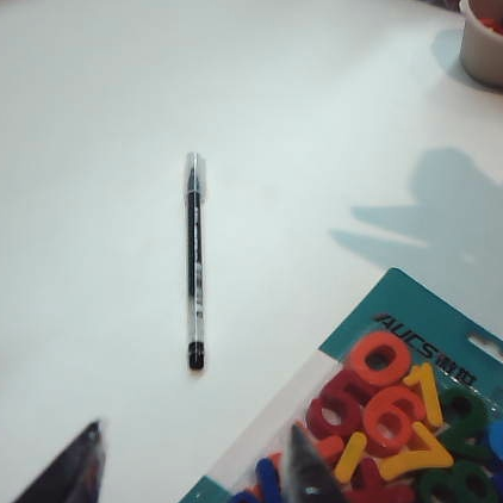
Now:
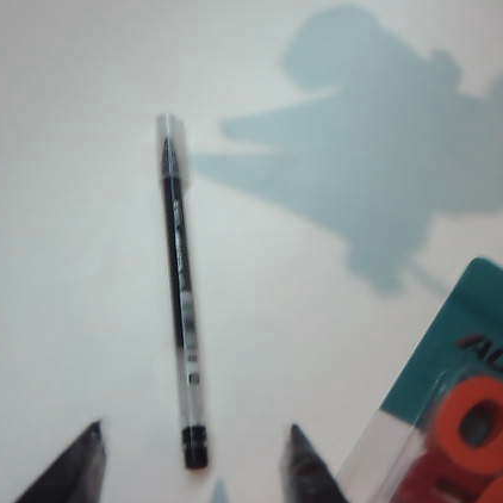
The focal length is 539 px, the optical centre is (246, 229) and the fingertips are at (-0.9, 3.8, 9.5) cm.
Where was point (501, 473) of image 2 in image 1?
[388, 386]
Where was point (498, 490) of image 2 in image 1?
[385, 395]
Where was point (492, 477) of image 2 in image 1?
[382, 387]
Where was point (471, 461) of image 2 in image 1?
[370, 377]
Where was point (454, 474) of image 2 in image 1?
[358, 382]
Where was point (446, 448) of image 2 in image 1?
[355, 368]
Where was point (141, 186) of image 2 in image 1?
[168, 197]
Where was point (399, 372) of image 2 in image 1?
[333, 330]
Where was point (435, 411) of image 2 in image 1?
[352, 348]
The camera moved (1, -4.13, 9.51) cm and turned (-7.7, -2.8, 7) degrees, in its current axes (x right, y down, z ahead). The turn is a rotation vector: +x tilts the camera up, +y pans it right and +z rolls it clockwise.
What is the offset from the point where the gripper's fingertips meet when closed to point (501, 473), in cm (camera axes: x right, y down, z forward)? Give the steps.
Same point in image 1: (388, 386)
Lens distortion: small
With the camera's turn undone = (388, 386) rotated by (7.7, 2.8, -7) degrees = (426, 292)
Disparity in y = 292 − 473 = -181 px
Pixels from centre = 292 − 229 = 63 px
Depth = (focal length × move down − pixels from centre × move ahead) / disparity = (539 × (-4.13) − 63 × 9.51) / (-181) = (-2226.07 − 599.13) / (-181) = -2825.2 / (-181) = 15.6 cm
Right of the camera = (x − centre x) × depth / focal length = (501 − 246) × 15.6 / 539 = 7.4 cm
Down from the camera = (y − centre y) × depth / focal length = (473 − 229) × 15.6 / 539 = 7.1 cm
Offset = (right, down, depth) − fingertips = (7.4, 7.1, 15.6) − (-0.9, 3.8, 9.5) = (8.3, 3.3, 6.1) cm
Would closing now pinch that exact spot? no
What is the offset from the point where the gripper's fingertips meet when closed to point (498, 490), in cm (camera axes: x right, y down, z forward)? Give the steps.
Same point in image 1: (385, 395)
Lens distortion: small
With the camera's turn undone = (385, 395) rotated by (7.7, 2.8, -7) degrees = (424, 301)
Disparity in y = 301 − 490 = -189 px
Pixels from centre = 301 − 229 = 72 px
Depth = (focal length × move down − pixels from centre × move ahead) / disparity = (539 × (-4.13) − 72 × 9.51) / (-189) = (-2226.07 − 684.72) / (-189) = -2910.79 / (-189) = 15.4 cm
Right of the camera = (x − centre x) × depth / focal length = (498 − 246) × 15.4 / 539 = 7.2 cm
Down from the camera = (y − centre y) × depth / focal length = (490 − 229) × 15.4 / 539 = 7.5 cm
Offset = (right, down, depth) − fingertips = (7.2, 7.5, 15.4) − (-0.9, 3.8, 9.5) = (8.1, 3.7, 5.9) cm
Would closing now pinch that exact spot? no
